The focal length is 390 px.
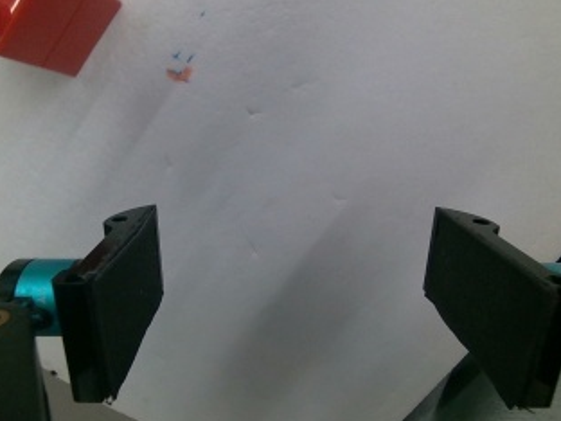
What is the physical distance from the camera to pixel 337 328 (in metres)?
0.143

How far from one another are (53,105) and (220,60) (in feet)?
0.209

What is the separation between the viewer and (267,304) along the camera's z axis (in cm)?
14.2

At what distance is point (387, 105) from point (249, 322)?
0.090 m

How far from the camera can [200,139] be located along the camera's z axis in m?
0.134

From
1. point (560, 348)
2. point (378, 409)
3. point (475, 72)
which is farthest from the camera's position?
point (378, 409)

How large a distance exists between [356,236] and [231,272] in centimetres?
4.7

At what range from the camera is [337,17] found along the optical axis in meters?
0.126

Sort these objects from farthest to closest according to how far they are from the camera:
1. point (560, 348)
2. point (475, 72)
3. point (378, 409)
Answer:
point (378, 409) → point (475, 72) → point (560, 348)

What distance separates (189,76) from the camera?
0.430ft

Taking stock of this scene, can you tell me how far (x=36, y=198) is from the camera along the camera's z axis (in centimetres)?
14.1

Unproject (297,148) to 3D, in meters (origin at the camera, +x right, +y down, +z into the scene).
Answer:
(0.006, -0.021, 0.133)

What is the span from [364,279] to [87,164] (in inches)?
4.25

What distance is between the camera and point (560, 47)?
12.6cm

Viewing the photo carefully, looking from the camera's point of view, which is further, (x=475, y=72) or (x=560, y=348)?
(x=475, y=72)

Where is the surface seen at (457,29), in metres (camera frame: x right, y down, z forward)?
(0.055, -0.057, 0.126)

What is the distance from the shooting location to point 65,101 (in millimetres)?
135

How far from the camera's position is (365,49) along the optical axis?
0.127 meters

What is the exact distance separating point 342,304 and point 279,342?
0.028m

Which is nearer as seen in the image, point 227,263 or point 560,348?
point 560,348

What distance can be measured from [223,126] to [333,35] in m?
0.046

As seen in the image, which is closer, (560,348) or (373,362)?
(560,348)

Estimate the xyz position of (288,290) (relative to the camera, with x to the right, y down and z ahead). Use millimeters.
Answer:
(3, 29, 141)
